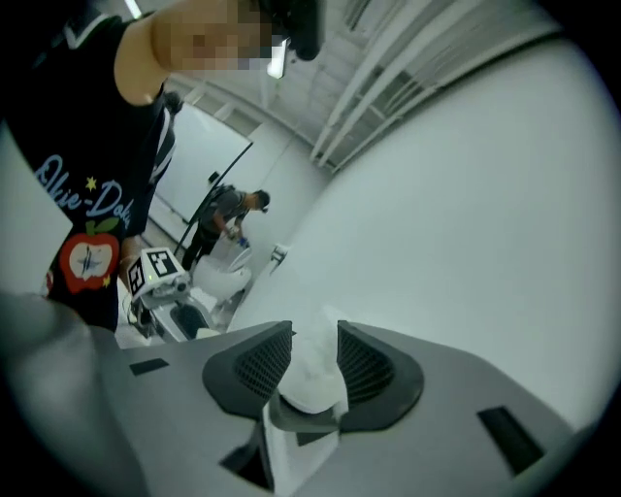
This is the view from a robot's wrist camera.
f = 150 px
- measured depth of point (x=352, y=234): 0.48 metres
- point (x=284, y=152) or point (x=364, y=228) in front: point (x=364, y=228)
- viewer distance to point (x=205, y=173): 0.96 metres
- spatial distance point (x=303, y=169) to point (x=296, y=130): 0.63 metres
